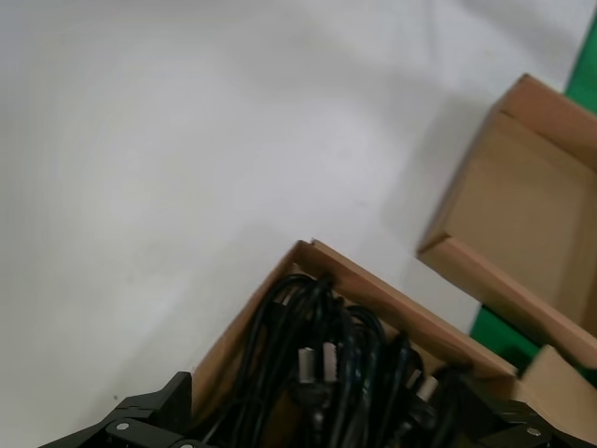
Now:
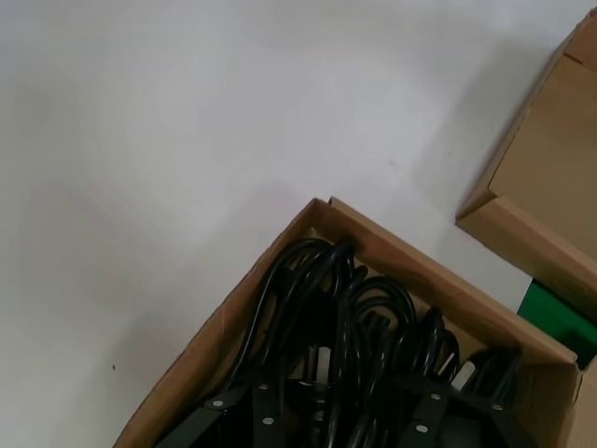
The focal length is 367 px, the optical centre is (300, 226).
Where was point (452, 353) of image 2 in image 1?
[417, 369]
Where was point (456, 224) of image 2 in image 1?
[417, 257]
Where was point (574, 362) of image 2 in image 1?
[514, 374]
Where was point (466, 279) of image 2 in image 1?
[427, 305]
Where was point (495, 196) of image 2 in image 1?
[449, 236]
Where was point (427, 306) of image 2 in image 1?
[395, 330]
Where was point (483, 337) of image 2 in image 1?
[441, 355]
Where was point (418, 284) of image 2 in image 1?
[387, 312]
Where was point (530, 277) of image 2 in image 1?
[479, 303]
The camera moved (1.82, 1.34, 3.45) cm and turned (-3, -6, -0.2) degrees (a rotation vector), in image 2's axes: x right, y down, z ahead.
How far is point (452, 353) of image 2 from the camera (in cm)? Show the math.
Match in image 1: (417, 369)
Lens distortion: small
Corrected for the turn = (417, 369) rotated by (3, 6, 0.2) degrees = (458, 353)
Disparity in x = 458 - 452 = 6 px, too small to triangulate
Estimated depth: about 24.1 cm
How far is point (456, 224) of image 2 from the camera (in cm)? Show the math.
Match in image 1: (417, 257)
Lens distortion: small
Corrected for the turn = (417, 257) rotated by (3, 6, 0.2) degrees = (460, 239)
Disparity in y = 239 - 224 = 15 px
Pixels from centre = 239 - 226 = 13 px
Depth = (focal length * move down - pixels from centre * move ahead) / disparity = (367 * 1.34 - 13 * 3.45) / 15 = (491.78 - 44.85) / 15 = 446.93 / 15 = 29.8 cm
